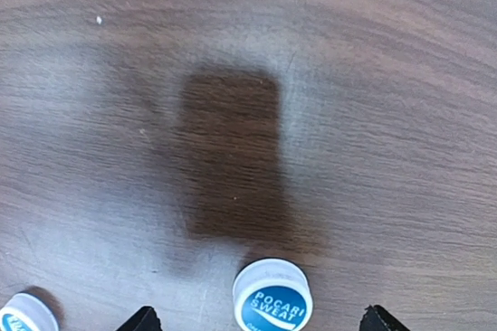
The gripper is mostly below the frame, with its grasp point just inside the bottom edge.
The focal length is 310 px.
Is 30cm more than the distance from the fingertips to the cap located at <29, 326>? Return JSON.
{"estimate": true}
